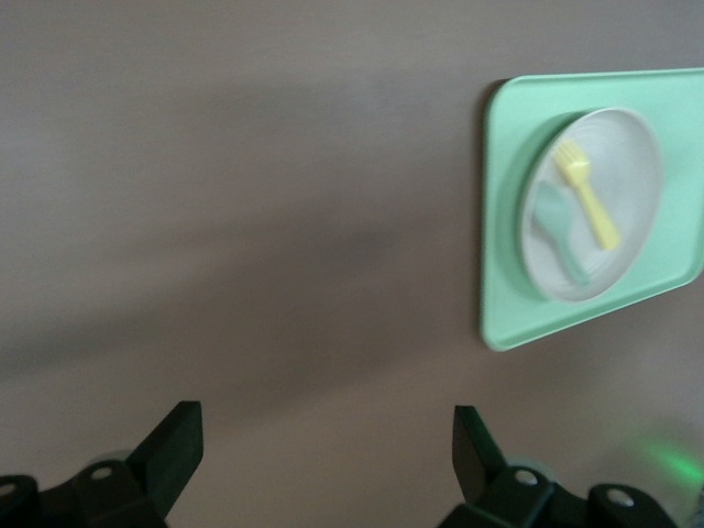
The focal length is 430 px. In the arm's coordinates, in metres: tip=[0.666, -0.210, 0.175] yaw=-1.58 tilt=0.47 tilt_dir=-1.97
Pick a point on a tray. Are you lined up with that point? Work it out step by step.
Tray: at (529, 110)
Going straight down, the gripper lands at: (241, 298)
Gap right in the picture ≈ 0.268 m
Gap up in the picture ≈ 0.139 m
Picture right, in the arm's axes = (cos(yaw), sin(yaw)) = (cos(-1.58), sin(-1.58)) = (-0.009, -1.000)
Picture up, in the arm's axes = (-sin(yaw), cos(yaw)) = (1.000, -0.009)
Move = gap right · picture right + gap up · picture up = 0.268 · (-0.009, -1.000) + 0.139 · (1.000, -0.009) = (0.137, -0.269) m
Target = tip + move = (0.666, -0.210) + (0.137, -0.269) = (0.803, -0.479) m
Distance to move = √(0.137² + (-0.269)²) = 0.302 m
Lined up (within 0.02 m)? 0.302 ≥ 0.02, so no
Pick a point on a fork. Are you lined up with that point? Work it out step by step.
Fork: at (570, 158)
Going straight down, the gripper lands at: (241, 298)
Gap right in the picture ≈ 0.322 m
Gap up in the picture ≈ 0.096 m
Picture right, in the arm's axes = (cos(yaw), sin(yaw)) = (cos(-1.58), sin(-1.58)) = (-0.009, -1.000)
Picture up, in the arm's axes = (-sin(yaw), cos(yaw)) = (1.000, -0.009)
Move = gap right · picture right + gap up · picture up = 0.322 · (-0.009, -1.000) + 0.096 · (1.000, -0.009) = (0.093, -0.323) m
Target = tip + move = (0.666, -0.210) + (0.093, -0.323) = (0.759, -0.533) m
Distance to move = √(0.093² + (-0.323)²) = 0.336 m
Lined up (within 0.02 m)? 0.336 ≥ 0.02, so no
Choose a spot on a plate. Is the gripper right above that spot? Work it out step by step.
Plate: at (617, 140)
Going straight down, the gripper lands at: (241, 298)
Gap right in the picture ≈ 0.397 m
Gap up in the picture ≈ 0.114 m
Picture right, in the arm's axes = (cos(yaw), sin(yaw)) = (cos(-1.58), sin(-1.58)) = (-0.009, -1.000)
Picture up, in the arm's axes = (-sin(yaw), cos(yaw)) = (1.000, -0.009)
Move = gap right · picture right + gap up · picture up = 0.397 · (-0.009, -1.000) + 0.114 · (1.000, -0.009) = (0.110, -0.398) m
Target = tip + move = (0.666, -0.210) + (0.110, -0.398) = (0.776, -0.608) m
Distance to move = √(0.110² + (-0.398)²) = 0.413 m
Lined up (within 0.02 m)? 0.413 ≥ 0.02, so no
